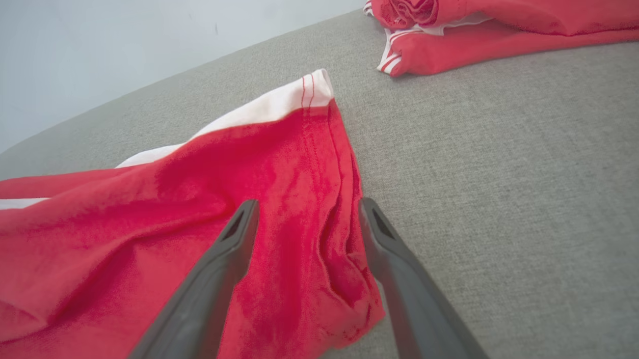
Is the spot at 172,165 at less than 20 cm from the camera?
Answer: Yes
depth of the spot at 565,61
Report lengths in cm. Reply in plain English.
Answer: The z-distance from the camera to the spot at 565,61 is 16.5 cm.
What depth does the camera see the spot at 441,199 at (cm)? Reply in plain English.
Answer: The spot at 441,199 sits 12.9 cm from the camera.
